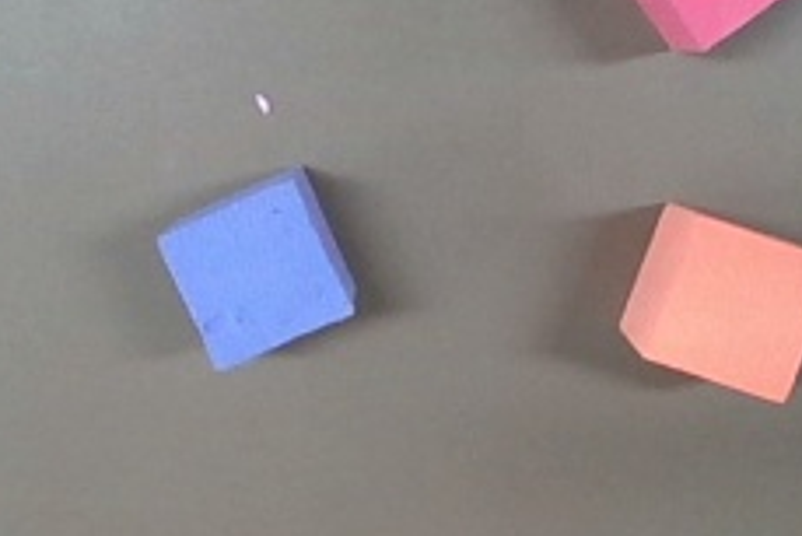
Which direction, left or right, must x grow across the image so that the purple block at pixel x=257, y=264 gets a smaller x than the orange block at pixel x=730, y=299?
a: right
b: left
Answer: a
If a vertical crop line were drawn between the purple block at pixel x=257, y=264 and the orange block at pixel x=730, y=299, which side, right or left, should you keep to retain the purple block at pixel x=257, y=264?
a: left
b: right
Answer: a
